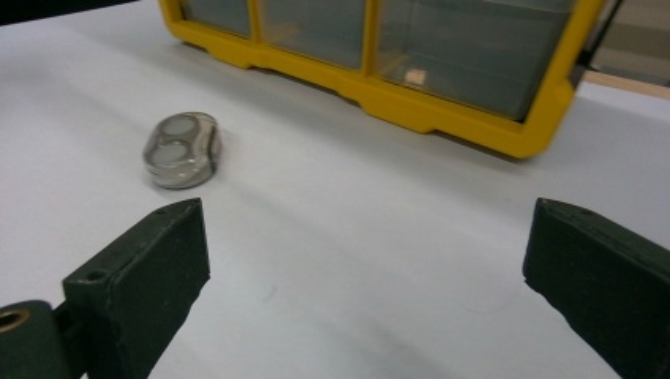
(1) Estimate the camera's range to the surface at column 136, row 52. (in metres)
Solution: Around 0.367 m.
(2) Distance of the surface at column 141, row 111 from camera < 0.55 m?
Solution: Yes
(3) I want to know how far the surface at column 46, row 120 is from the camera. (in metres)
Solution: Roughly 0.258 m.
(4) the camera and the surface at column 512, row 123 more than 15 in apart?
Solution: No
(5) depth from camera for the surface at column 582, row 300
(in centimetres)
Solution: I'd estimate 7.6 cm.
